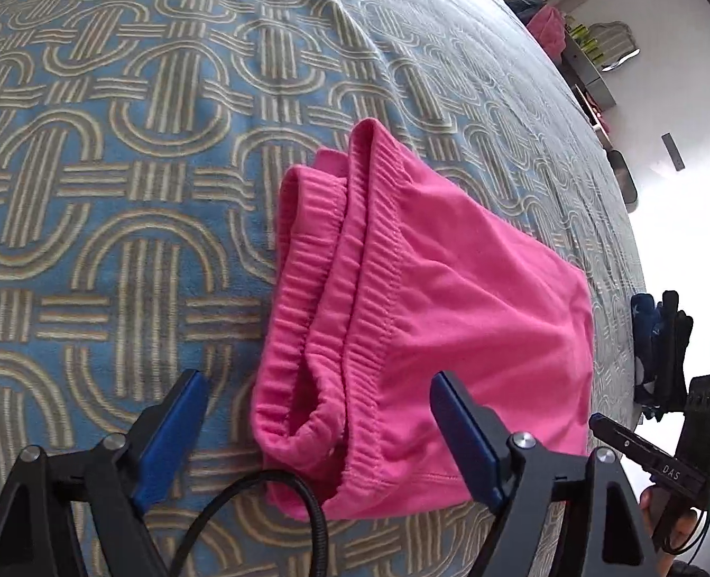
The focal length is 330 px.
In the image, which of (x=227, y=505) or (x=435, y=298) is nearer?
(x=227, y=505)

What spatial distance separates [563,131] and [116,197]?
2.021ft

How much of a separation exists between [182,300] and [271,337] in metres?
0.04

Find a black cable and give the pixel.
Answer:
(318, 535)

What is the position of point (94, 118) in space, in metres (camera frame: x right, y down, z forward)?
(-0.115, -0.080, 0.096)

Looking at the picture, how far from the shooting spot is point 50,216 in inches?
3.22

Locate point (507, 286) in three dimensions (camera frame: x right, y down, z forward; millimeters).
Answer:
(90, -1, 175)

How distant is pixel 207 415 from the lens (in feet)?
0.33

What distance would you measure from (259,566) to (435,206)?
18.1 cm

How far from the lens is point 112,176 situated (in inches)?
3.90

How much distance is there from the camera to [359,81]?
0.19 metres

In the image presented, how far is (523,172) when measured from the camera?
0.913 ft

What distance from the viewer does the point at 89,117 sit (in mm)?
95

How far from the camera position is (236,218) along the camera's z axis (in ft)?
0.41

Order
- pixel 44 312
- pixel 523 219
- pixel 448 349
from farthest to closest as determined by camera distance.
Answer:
1. pixel 523 219
2. pixel 448 349
3. pixel 44 312

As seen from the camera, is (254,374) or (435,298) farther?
(435,298)

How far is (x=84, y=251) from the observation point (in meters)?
0.09

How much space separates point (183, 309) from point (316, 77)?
0.16 m
